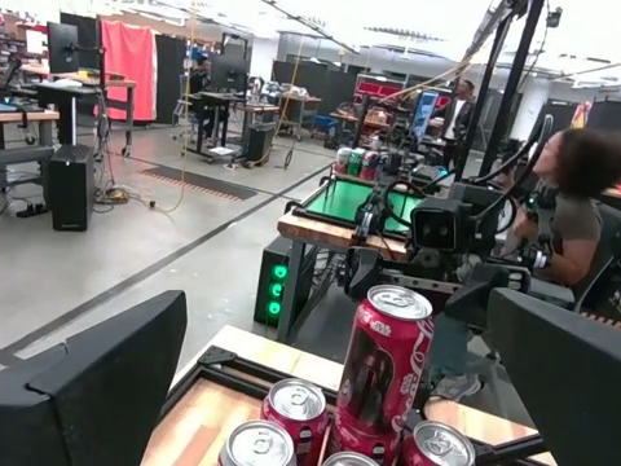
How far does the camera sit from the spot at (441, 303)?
roughly 43 cm

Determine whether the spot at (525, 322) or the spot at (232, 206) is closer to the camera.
the spot at (525, 322)

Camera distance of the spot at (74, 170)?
roughly 320 cm

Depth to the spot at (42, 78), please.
roughly 388 cm

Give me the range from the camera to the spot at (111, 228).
roughly 354 cm

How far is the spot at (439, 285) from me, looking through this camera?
roughly 42 cm

